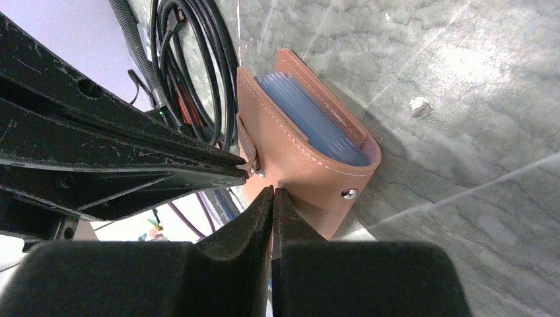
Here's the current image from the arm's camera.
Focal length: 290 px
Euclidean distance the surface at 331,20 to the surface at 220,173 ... 8.6 centimetres.
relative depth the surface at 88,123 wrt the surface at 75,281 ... 8.1 centimetres.
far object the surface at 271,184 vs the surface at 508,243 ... The surface at 271,184.
